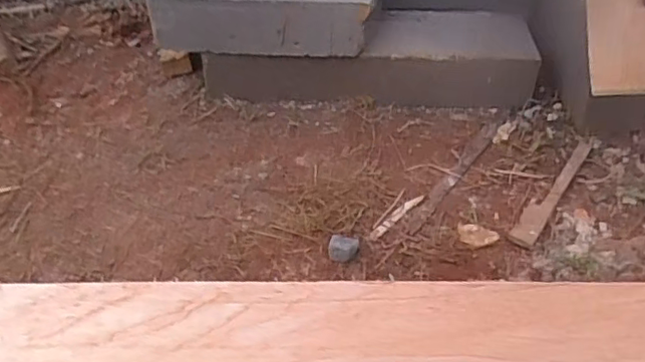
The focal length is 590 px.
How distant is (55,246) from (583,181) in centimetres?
77.9

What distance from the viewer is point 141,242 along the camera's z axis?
822 mm

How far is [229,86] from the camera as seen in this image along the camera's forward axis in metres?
1.088

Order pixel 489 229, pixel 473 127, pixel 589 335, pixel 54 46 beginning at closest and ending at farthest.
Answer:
pixel 589 335, pixel 489 229, pixel 473 127, pixel 54 46

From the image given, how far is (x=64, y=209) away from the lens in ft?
2.896

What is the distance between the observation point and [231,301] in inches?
19.03

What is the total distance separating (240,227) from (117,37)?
27.77 inches

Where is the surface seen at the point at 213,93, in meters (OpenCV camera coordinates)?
(-0.201, -0.160, 1.094)

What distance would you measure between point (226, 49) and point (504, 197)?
0.522 m

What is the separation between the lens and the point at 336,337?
46.0 centimetres

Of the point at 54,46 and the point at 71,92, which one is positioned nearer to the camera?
the point at 71,92

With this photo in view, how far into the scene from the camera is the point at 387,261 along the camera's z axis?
801mm

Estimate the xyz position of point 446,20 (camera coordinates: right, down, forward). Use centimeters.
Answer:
(23.9, -30.8, 115.6)

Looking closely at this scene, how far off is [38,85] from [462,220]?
32.87 inches

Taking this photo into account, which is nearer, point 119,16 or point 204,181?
point 204,181

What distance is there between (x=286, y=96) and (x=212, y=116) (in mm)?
140

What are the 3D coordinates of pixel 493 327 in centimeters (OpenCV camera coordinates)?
(13.6, 11.7, 47.1)

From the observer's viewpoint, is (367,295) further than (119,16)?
No

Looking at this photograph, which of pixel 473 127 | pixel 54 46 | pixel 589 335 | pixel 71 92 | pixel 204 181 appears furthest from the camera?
pixel 54 46

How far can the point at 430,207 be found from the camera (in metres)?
0.876

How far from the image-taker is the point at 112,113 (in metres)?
1.082

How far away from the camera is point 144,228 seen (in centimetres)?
84.6

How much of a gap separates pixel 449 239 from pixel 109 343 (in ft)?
1.678
